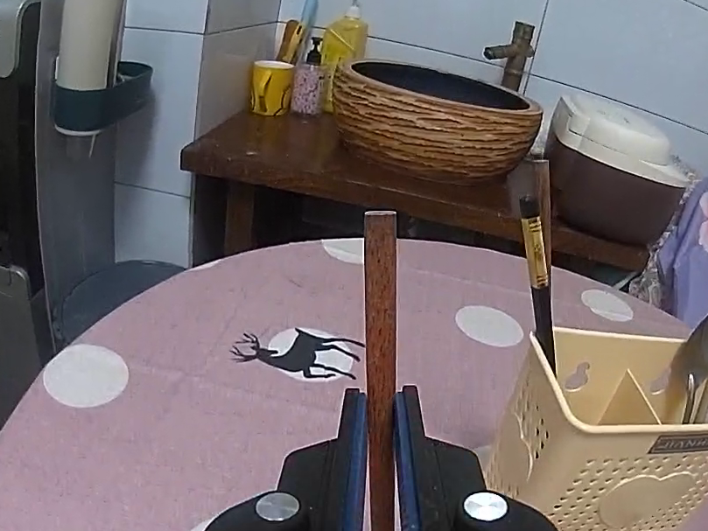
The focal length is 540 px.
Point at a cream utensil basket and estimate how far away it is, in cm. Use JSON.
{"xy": [626, 450], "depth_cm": 20.7}
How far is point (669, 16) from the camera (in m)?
1.023
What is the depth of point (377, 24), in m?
1.120
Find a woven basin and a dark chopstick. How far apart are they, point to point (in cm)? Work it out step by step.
Woven basin: pixel (438, 118), depth ~ 78.7 cm
Dark chopstick: pixel (538, 275), depth ~ 23.3 cm
Difference in the image plane ~ 22.8 cm
Depth difference = 78.7 - 23.3 = 55.4 cm
Distance = sqrt(difference in the image plane**2 + depth difference**2) = sqrt(22.8**2 + 55.4**2) = 59.9 cm
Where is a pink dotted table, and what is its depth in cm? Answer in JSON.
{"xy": [171, 433], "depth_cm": 33.7}
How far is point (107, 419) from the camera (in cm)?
33.1
